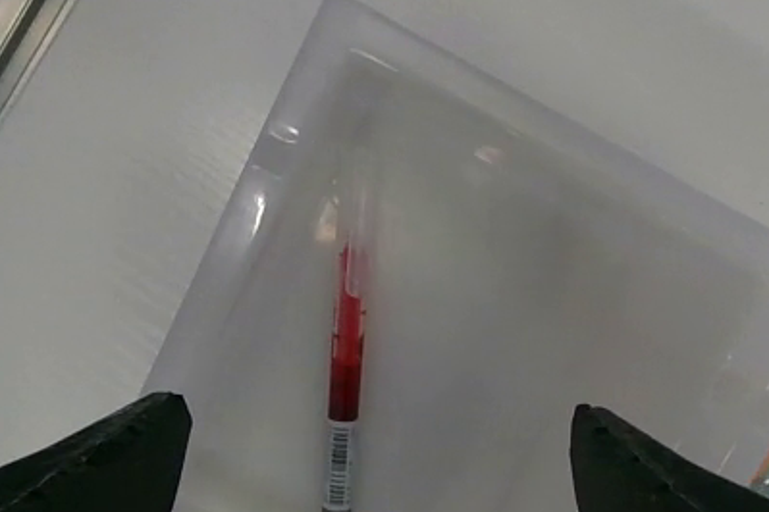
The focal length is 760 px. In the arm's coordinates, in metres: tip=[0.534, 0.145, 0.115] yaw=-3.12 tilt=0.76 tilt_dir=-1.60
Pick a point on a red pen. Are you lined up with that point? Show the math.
Red pen: at (342, 422)
Spot straight below the gripper: (372, 348)
Error right in the picture ≈ -0.011 m
Error up in the picture ≈ -0.024 m
Picture right, in the arm's axes = (cos(yaw), sin(yaw)) = (cos(-3.12), sin(-3.12)) = (-1.000, -0.022)
Picture up, in the arm's axes = (-sin(yaw), cos(yaw)) = (0.022, -1.000)
Move = error right · picture right + error up · picture up = -0.011 · (-1.000, -0.022) + (-0.024) · (0.022, -1.000) = (0.010, 0.024) m
Target = tip + move = (0.534, 0.145) + (0.010, 0.024) = (0.544, 0.169) m
Length of the move = √(0.010² + 0.024²) = 0.026 m
Lined up (within 0.02 m)? 0.026 ≥ 0.02, so no
